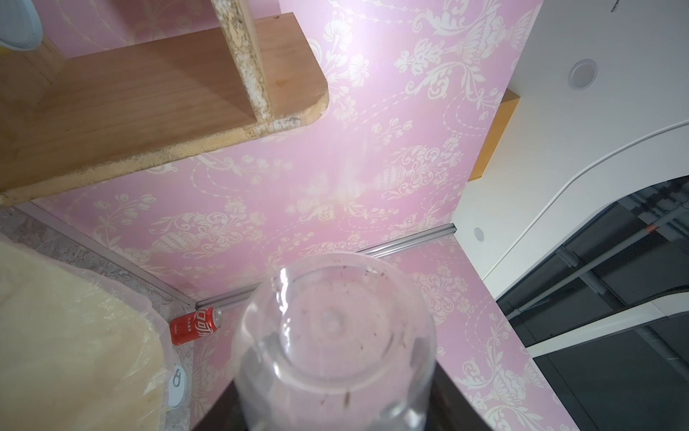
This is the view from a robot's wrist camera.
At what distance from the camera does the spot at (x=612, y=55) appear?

118.4 centimetres

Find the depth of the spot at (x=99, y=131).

20.2 centimetres

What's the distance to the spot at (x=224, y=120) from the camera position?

19.8 centimetres

